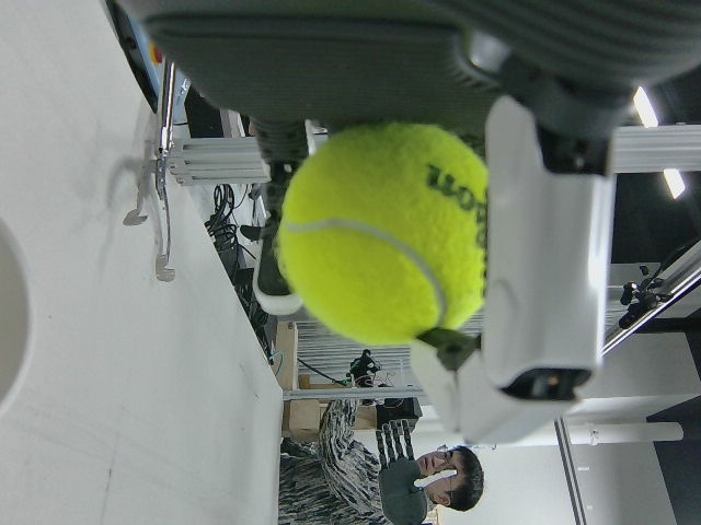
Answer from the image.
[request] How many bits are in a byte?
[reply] Eight bits
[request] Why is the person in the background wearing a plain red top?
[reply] The person's top isn't plain red; it has a black, grey and white pattern.
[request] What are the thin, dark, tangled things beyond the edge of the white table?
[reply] They are cables.
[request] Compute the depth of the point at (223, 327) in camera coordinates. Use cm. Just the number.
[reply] 93.7
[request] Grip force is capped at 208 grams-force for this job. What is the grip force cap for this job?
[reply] The grip force cap is 208 grams-force.
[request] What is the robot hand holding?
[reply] It is holding a yellow-green tennis ball.
